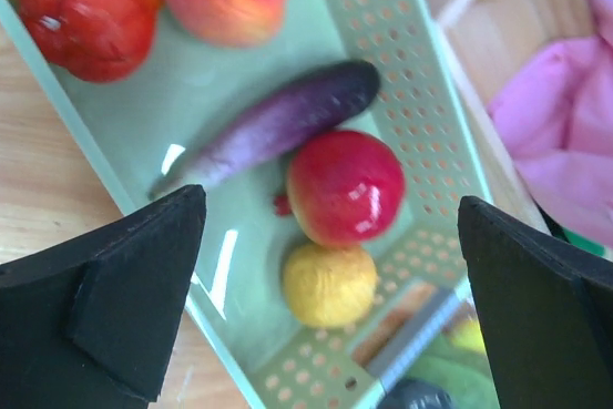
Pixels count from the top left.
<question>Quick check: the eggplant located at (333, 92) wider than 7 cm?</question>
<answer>no</answer>
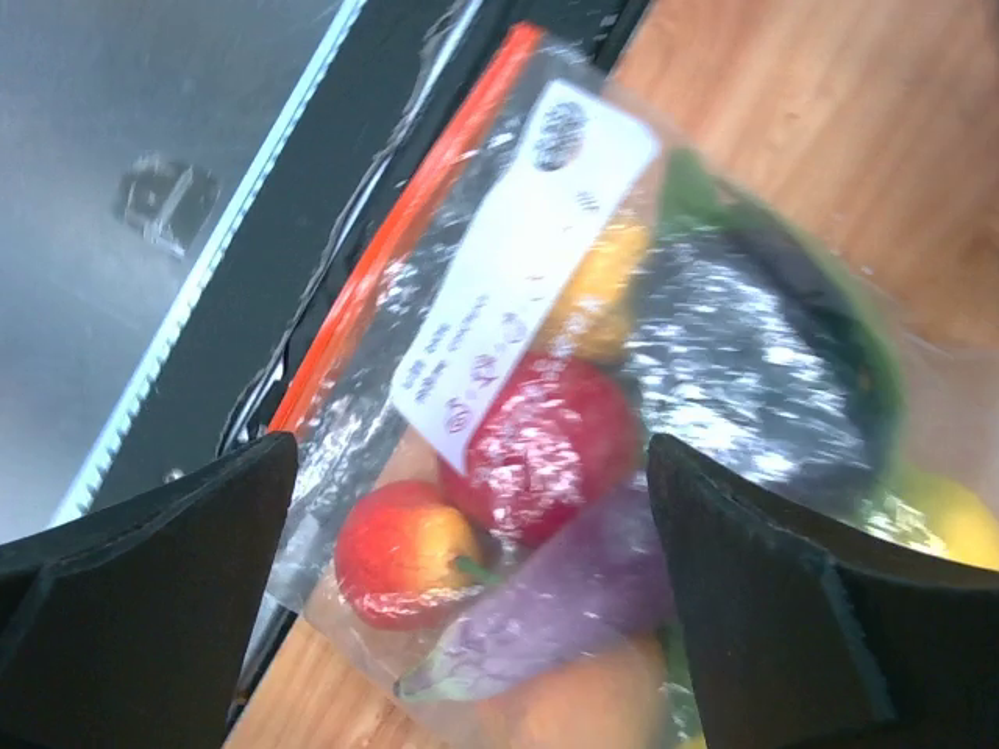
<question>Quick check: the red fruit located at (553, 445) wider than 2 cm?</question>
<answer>yes</answer>
